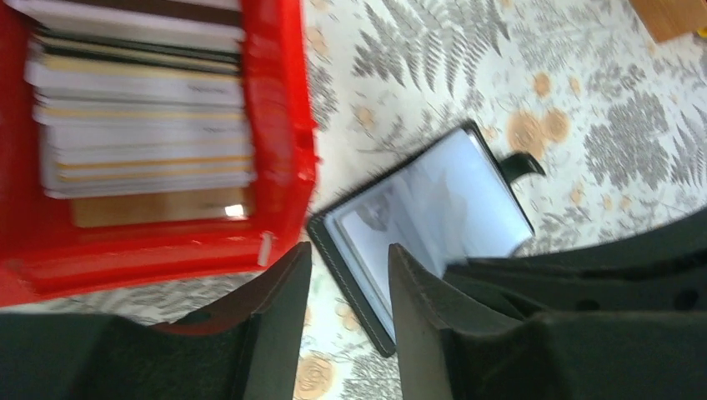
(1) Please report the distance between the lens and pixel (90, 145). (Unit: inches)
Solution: I'd say 6.3 in.
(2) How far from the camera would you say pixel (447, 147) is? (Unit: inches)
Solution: It's about 10.5 in away.
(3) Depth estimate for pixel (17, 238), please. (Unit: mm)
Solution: About 138 mm from the camera.
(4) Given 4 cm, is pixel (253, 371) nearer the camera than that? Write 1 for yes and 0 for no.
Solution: 0
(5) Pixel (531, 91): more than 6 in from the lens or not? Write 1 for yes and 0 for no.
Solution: 1
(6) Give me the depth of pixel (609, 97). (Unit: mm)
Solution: Maybe 358 mm.
